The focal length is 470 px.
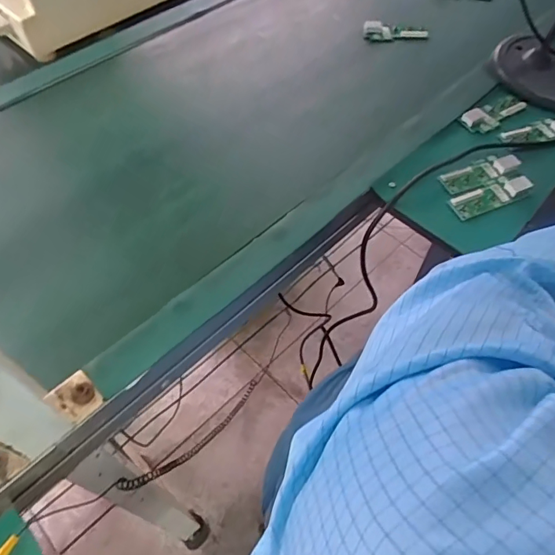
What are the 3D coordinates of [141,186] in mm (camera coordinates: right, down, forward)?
(-154, -102, 526)

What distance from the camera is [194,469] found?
1.05 metres

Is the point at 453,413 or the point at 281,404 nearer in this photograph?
the point at 453,413

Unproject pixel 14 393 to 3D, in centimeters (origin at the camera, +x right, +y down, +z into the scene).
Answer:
(-17.1, 7.6, 30.3)

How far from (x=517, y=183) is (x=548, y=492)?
0.51 metres

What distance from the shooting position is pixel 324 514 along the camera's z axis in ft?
0.41

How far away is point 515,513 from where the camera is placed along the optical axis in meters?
0.10

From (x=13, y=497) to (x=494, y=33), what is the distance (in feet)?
2.94

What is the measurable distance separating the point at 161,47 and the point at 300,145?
0.26 metres

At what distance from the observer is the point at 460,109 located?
0.62 meters

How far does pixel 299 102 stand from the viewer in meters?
0.65

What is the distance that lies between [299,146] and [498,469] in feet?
1.94

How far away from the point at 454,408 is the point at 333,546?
0.162ft

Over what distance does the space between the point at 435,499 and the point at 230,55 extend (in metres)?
0.72

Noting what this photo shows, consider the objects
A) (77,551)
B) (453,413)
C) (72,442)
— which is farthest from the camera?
(77,551)

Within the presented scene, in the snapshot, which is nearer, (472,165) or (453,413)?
(453,413)

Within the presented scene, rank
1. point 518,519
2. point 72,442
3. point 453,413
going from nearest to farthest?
point 518,519 < point 453,413 < point 72,442

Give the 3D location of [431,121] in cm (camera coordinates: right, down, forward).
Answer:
(20.7, -20.9, 62.4)

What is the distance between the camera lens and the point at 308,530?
130 mm

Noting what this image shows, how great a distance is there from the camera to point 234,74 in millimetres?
700

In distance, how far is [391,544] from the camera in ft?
0.34

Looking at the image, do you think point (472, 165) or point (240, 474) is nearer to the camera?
point (472, 165)

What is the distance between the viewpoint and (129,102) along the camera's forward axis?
671 millimetres
